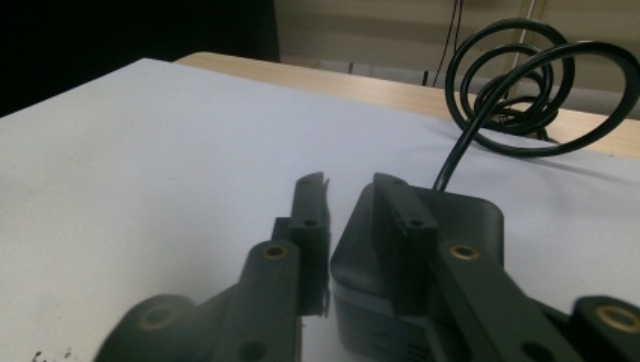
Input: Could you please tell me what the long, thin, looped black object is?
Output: It is a black cable wound into loose coils.
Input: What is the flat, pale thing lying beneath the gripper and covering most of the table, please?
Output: It is a large white sheet covering the tabletop.
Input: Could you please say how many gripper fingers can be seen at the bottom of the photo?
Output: There are two gripper fingers.
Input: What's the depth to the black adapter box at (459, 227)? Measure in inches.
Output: ~5.1 inches
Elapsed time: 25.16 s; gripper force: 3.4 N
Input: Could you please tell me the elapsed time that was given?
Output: 25.16 s
